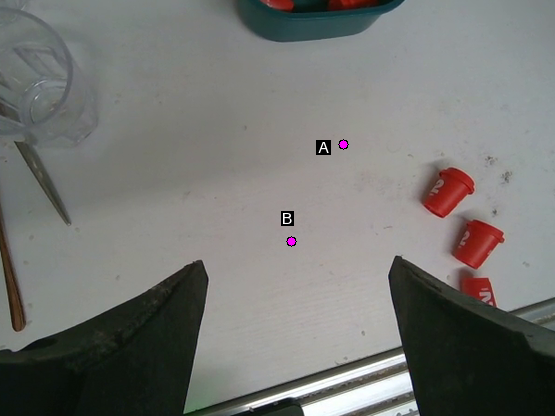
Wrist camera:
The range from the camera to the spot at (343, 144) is 14 inches.
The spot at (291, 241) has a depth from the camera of 14 inches.
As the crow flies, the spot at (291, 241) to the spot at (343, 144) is 4 inches.
